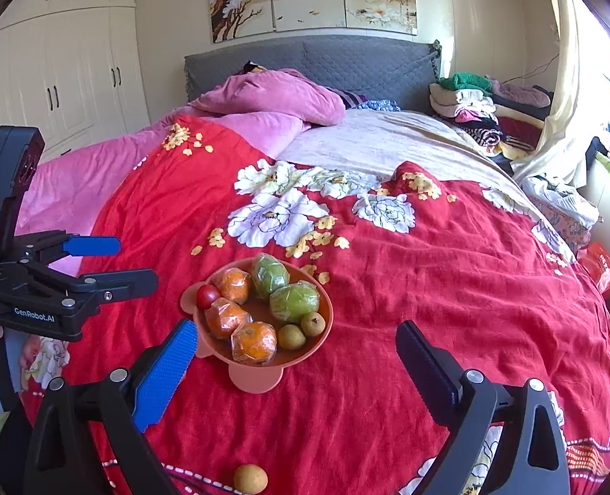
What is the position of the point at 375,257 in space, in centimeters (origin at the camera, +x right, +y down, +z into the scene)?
(8.7, 1.2, 30.5)

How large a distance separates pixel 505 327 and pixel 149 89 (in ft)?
10.335

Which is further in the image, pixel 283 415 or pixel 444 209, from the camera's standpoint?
pixel 444 209

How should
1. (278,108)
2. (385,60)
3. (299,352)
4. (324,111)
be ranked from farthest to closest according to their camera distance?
(385,60), (324,111), (278,108), (299,352)

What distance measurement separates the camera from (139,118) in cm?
208.4

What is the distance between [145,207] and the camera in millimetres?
362

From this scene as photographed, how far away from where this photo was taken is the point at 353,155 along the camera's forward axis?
67.8 centimetres

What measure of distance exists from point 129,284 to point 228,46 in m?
2.392

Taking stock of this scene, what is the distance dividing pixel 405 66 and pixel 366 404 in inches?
81.73

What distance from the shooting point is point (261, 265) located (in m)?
0.269

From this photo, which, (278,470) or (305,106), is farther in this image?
(305,106)

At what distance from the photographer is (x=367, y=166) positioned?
2.003ft

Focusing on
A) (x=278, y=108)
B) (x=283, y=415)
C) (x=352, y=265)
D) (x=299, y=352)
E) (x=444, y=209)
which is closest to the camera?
(x=283, y=415)

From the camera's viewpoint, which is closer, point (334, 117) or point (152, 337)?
point (152, 337)

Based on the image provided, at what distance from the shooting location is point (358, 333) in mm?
229

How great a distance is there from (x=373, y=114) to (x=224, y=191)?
1212 millimetres

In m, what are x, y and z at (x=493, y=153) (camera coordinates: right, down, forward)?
(1.124, -0.563, 1.117)

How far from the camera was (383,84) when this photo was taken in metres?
1.555

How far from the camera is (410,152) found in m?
0.708

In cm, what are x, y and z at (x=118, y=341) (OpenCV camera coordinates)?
(-21.4, 10.8, 21.8)

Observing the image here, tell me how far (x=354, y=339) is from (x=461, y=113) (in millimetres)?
1584

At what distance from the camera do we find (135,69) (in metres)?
1.727

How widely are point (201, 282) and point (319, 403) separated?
191 mm
